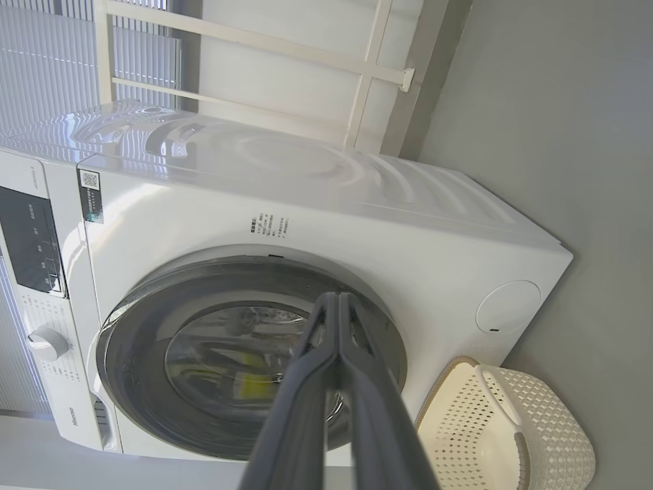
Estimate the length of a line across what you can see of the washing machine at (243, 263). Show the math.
Physical size: about 79.3 cm
Endpoints: (23, 321), (498, 198)
Apparent size = sqrt((498 - 23)^2 + (321 - 198)^2) = 491 px
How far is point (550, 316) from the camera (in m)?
0.517
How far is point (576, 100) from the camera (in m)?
0.530
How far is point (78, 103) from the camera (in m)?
1.019
